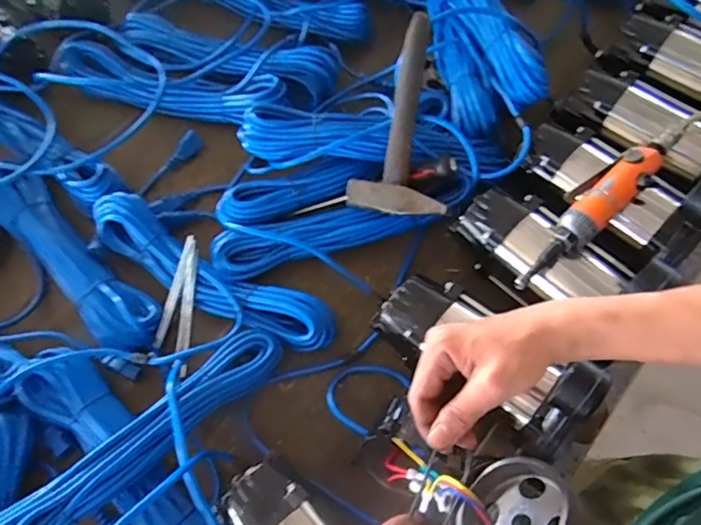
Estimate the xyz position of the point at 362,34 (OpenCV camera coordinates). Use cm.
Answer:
(2.1, -34.2, 81.6)

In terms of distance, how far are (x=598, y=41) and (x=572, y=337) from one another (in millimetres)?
596

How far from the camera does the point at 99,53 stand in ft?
2.727

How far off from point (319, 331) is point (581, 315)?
330 mm

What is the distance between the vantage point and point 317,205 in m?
0.691

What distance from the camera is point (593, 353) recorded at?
0.365 m

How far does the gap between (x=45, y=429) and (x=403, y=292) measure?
442mm

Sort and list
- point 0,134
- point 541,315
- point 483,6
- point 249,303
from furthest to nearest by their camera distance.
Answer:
point 0,134
point 483,6
point 249,303
point 541,315

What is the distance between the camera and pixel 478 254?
25.11 inches

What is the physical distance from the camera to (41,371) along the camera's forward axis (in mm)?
620

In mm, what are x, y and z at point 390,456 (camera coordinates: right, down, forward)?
(40, 194, 516)

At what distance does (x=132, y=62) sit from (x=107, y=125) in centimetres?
10.4

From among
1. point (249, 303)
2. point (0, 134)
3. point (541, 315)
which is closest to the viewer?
point (541, 315)

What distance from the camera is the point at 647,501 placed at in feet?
1.510

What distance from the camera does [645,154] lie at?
57.4 cm

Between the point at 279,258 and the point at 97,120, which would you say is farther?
the point at 97,120

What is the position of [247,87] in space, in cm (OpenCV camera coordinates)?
(-14.8, -25.3, 79.6)

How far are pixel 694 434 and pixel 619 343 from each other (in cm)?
131.8

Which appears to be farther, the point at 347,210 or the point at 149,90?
the point at 149,90

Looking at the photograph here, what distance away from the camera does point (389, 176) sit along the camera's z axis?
64.8 cm

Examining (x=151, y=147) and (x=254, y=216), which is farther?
(x=151, y=147)

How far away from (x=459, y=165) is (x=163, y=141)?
1.489ft

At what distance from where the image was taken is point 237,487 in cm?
50.7
